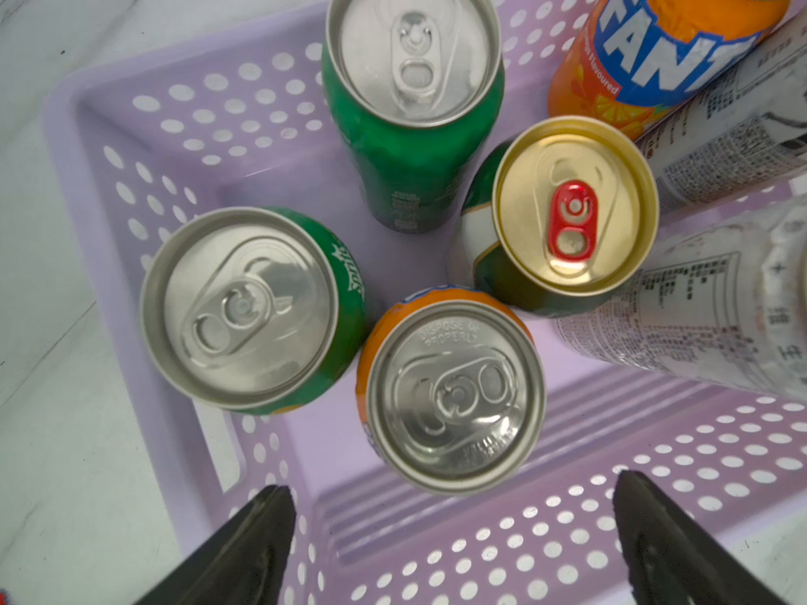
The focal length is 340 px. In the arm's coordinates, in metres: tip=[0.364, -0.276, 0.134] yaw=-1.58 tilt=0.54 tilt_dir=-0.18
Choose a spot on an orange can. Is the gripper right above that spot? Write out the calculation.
Orange can: pixel (454, 392)
Going straight down, the gripper lands at: (432, 487)
Gap right in the image: about 0.006 m
Gap up in the image: about 0.026 m
Image right, in the arm's axes = (cos(yaw), sin(yaw)) = (cos(-1.58), sin(-1.58)) = (-0.009, -1.000)
Image up, in the arm's axes = (-sin(yaw), cos(yaw)) = (1.000, -0.009)
Move = gap right * image right + gap up * image up = 0.006 * (-0.009, -1.000) + 0.026 * (1.000, -0.009) = (0.026, -0.006) m
Target = tip + move = (0.364, -0.276) + (0.026, -0.006) = (0.390, -0.282) m
Distance to move = sqrt(0.026^2 + (-0.006)^2) = 0.027 m
Lined up (within 0.02 m)? 0.027 >= 0.02, so no
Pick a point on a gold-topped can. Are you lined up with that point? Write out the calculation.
Gold-topped can: pixel (573, 204)
Going straight down, the gripper lands at: (432, 487)
Gap right in the image: about 0.043 m
Gap up in the image: about 0.079 m
Image right, in the arm's axes = (cos(yaw), sin(yaw)) = (cos(-1.58), sin(-1.58)) = (-0.009, -1.000)
Image up, in the arm's axes = (-sin(yaw), cos(yaw)) = (1.000, -0.009)
Move = gap right * image right + gap up * image up = 0.043 * (-0.009, -1.000) + 0.079 * (1.000, -0.009) = (0.079, -0.044) m
Target = tip + move = (0.364, -0.276) + (0.079, -0.044) = (0.443, -0.320) m
Distance to move = sqrt(0.079^2 + (-0.044)^2) = 0.090 m
Lined up (within 0.02 m)? 0.090 >= 0.02, so no
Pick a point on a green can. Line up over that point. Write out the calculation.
Green can: pixel (242, 309)
Going straight down, the gripper lands at: (432, 487)
Gap right in the image: about -0.055 m
Gap up in the image: about 0.048 m
Image right, in the arm's axes = (cos(yaw), sin(yaw)) = (cos(-1.58), sin(-1.58)) = (-0.009, -1.000)
Image up, in the arm's axes = (-sin(yaw), cos(yaw)) = (1.000, -0.009)
Move = gap right * image right + gap up * image up = -0.055 * (-0.009, -1.000) + 0.048 * (1.000, -0.009) = (0.048, 0.055) m
Target = tip + move = (0.364, -0.276) + (0.048, 0.055) = (0.412, -0.221) m
Distance to move = sqrt(0.048^2 + 0.055^2) = 0.073 m
Already lined up (within 0.02 m)? 0.073 >= 0.02, so no
